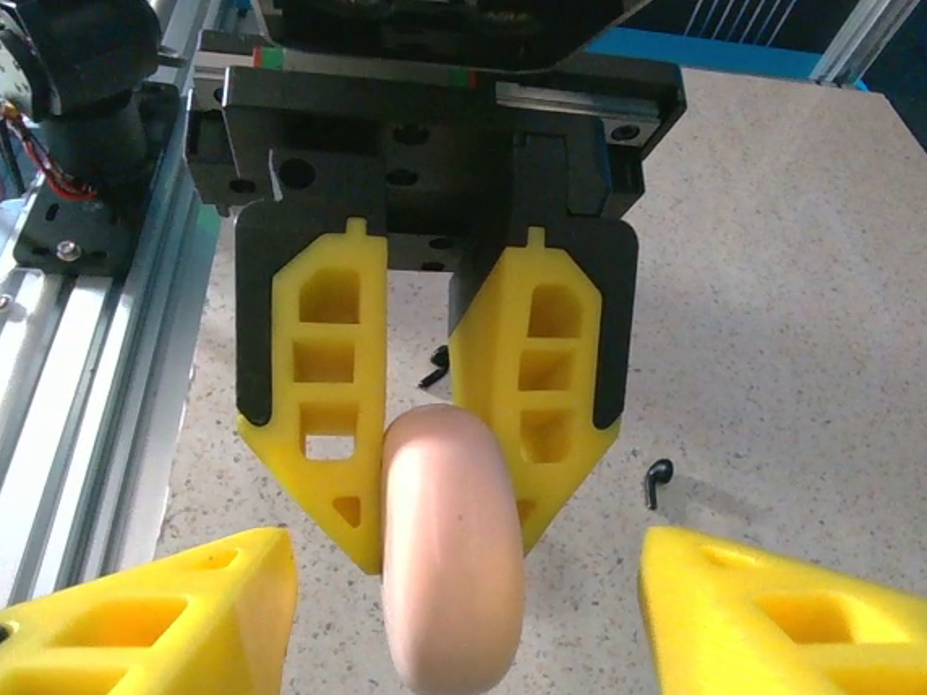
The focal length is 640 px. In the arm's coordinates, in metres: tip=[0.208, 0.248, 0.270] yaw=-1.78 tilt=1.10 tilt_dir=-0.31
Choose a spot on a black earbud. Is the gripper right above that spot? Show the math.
Black earbud: pixel (655, 481)
Going straight down, the gripper lands at: (467, 559)
Offset right in the image ≈ 0.171 m
Offset up in the image ≈ 0.125 m
Image right, in the arm's axes = (cos(yaw), sin(yaw)) = (cos(-1.78), sin(-1.78)) = (-0.208, -0.978)
Image up, in the arm's axes = (-sin(yaw), cos(yaw)) = (0.978, -0.208)
Move = offset right * image right + offset up * image up = 0.171 * (-0.208, -0.978) + 0.125 * (0.978, -0.208) = (0.087, -0.193) m
Goal = tip + move = (0.208, 0.248) + (0.087, -0.193) = (0.295, 0.055) m
Length of the move = sqrt(0.087^2 + (-0.193)^2) = 0.212 m
Lined up (within 0.02 m)? 0.212 >= 0.02, so no
